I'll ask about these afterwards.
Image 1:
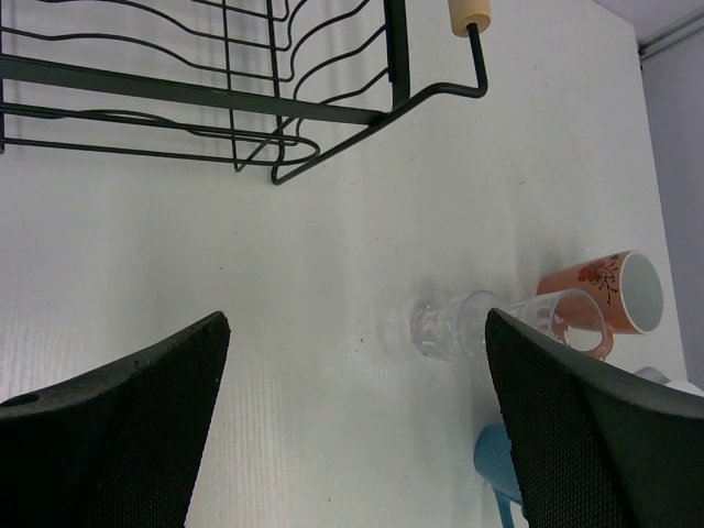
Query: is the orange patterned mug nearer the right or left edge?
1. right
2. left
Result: 1.
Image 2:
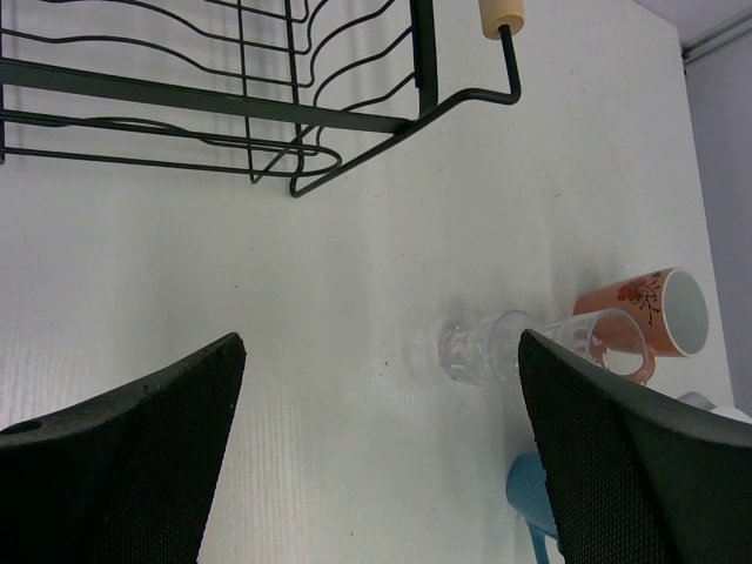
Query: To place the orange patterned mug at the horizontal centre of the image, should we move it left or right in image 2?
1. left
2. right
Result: 1.
